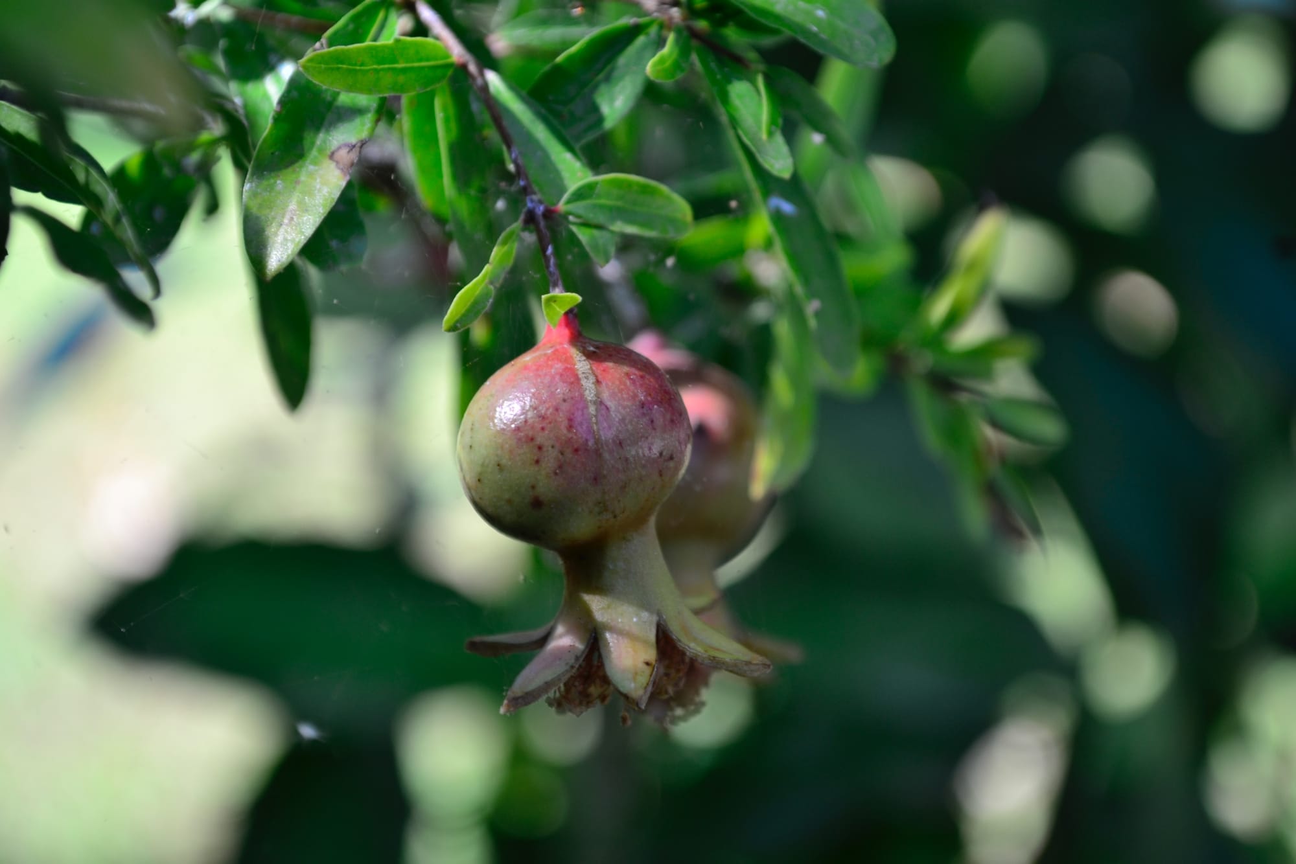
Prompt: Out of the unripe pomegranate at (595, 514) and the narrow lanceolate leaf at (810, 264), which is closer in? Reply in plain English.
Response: Between the unripe pomegranate at (595, 514) and the narrow lanceolate leaf at (810, 264), the one closer to the camera is the unripe pomegranate.

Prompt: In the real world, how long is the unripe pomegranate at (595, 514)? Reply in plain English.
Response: The real-world length of the unripe pomegranate at (595, 514) comes to approximately 63 mm.

